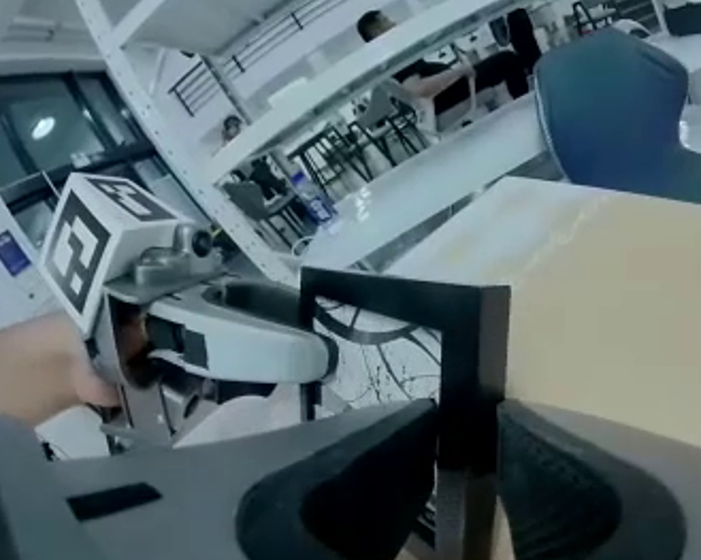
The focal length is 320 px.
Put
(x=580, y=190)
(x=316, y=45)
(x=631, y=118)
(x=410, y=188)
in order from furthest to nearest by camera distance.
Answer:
(x=316, y=45) > (x=410, y=188) > (x=631, y=118) > (x=580, y=190)

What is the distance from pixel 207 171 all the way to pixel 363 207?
1.694 feet

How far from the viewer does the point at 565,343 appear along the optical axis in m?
0.146

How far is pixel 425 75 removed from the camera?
162.7 cm

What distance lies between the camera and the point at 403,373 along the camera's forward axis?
13.8 cm

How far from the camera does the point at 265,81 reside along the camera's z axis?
19.980ft

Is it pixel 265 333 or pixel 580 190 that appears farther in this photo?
pixel 580 190

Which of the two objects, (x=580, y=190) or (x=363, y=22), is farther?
(x=363, y=22)

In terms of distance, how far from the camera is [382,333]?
0.146 m

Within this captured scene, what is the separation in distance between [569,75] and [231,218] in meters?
0.925

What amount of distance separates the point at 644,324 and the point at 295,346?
0.598 feet

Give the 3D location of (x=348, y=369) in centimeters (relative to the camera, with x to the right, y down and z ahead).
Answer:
(-0.2, 4.6, 16.9)

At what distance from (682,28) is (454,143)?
1.110m

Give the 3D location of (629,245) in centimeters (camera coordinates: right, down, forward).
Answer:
(17.1, -1.8, 14.8)

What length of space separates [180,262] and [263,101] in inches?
285.43

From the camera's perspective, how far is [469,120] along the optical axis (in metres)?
1.796

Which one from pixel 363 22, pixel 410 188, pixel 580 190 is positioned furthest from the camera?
pixel 363 22

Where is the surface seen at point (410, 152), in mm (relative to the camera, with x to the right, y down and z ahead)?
(590, -1382, 3281)

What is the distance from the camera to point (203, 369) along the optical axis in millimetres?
188

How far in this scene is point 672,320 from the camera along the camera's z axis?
10.3 cm

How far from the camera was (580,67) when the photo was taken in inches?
21.16

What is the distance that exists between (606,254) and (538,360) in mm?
86

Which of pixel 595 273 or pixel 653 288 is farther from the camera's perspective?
pixel 595 273
